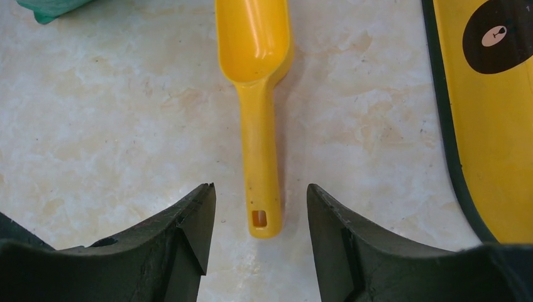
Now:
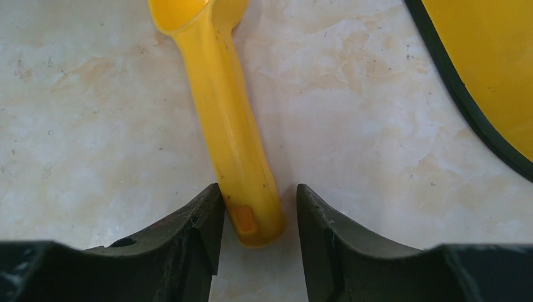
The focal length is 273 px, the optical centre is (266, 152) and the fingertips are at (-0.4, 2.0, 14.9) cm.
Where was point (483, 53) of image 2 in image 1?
[480, 145]
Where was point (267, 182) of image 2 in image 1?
[278, 198]
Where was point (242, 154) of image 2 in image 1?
[265, 178]
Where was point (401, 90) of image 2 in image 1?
[406, 158]
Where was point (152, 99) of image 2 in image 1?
[219, 125]
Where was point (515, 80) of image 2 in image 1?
[497, 175]
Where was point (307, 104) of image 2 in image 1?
[326, 153]
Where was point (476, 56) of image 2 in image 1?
[475, 146]
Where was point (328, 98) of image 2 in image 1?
[343, 151]
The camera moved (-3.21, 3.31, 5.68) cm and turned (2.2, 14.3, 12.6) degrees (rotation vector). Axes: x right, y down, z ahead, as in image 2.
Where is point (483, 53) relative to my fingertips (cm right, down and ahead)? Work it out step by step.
Match in image 1: (480, 145)
Lens distortion: small
With the camera's turn undone = (480, 145) rotated by (-2.2, -14.3, -12.6) degrees = (382, 123)
Disparity in x = 382 - 483 = -101 px
Pixels from centre = 382 - 266 = 116 px
Depth = (focal length · move right - pixels from centre · move ahead) / disparity = (273 · (-3.21) - 116 · 5.68) / (-101) = (-876.33 - 658.88) / (-101) = -1535.21 / (-101) = 15.2 cm
Right of the camera ≈ 12.3 cm
Down from the camera ≈ -5.6 cm
From the fingertips = (right, down, depth) - fingertips = (12.3, -5.6, 15.2) - (-0.4, 2.0, 14.9) = (12.7, -7.6, 0.3) cm
Between the fingers? no
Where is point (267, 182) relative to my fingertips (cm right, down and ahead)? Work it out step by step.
Match in image 1: (278, 198)
Lens distortion: small
With the camera's turn undone = (278, 198) rotated by (-2.2, -14.3, -12.6) degrees = (221, 213)
Disparity in x = 221 - 267 = -46 px
Pixels from centre = 221 - 266 = -45 px
Depth = (focal length · move right - pixels from centre · move ahead) / disparity = (273 · (-3.21) - (-45) · 5.68) / (-46) = (-876.33 - (-255.6)) / (-46) = -620.73 / (-46) = 13.5 cm
Right of the camera = (x - centre x) · depth / focal length = (267 - 266) · 13.5 / 273 = 0.0 cm
Down from the camera = (y - centre y) · depth / focal length = (182 - 152) · 13.5 / 273 = 1.5 cm
From the fingertips = (right, down, depth) - fingertips = (0.0, 1.5, 13.5) - (-0.4, 2.0, 14.9) = (0.4, -0.5, -1.4) cm
Between the fingers? maybe
